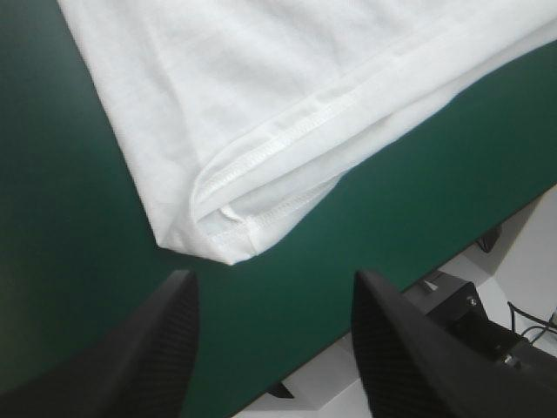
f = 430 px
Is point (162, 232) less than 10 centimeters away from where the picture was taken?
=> no
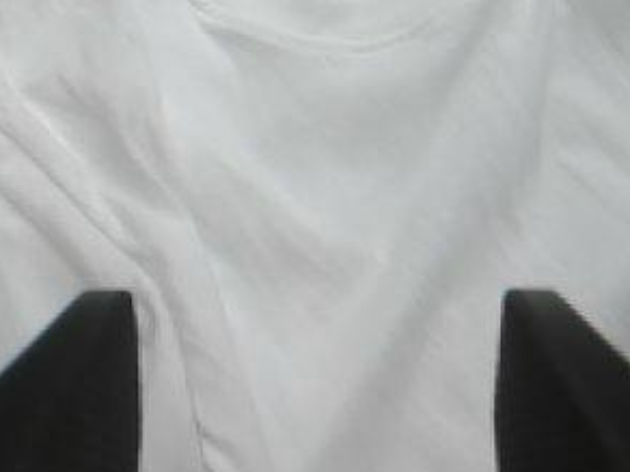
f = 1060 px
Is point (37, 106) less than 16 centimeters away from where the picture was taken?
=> no
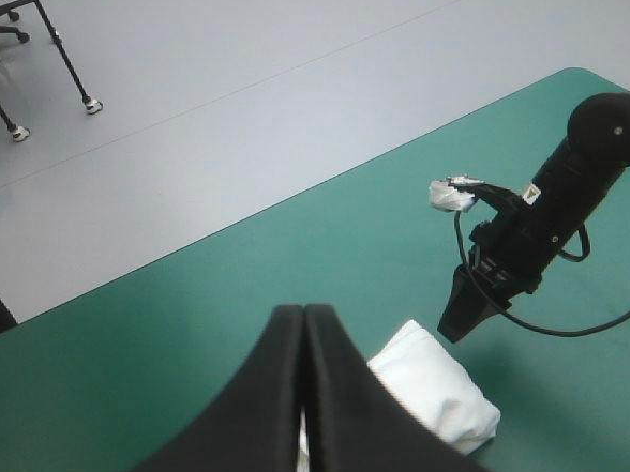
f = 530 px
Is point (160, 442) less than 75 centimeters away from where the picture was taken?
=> yes
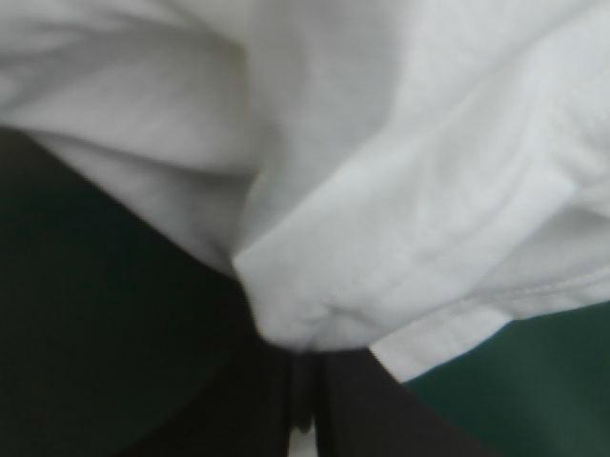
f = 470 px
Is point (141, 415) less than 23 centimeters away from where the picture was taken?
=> yes
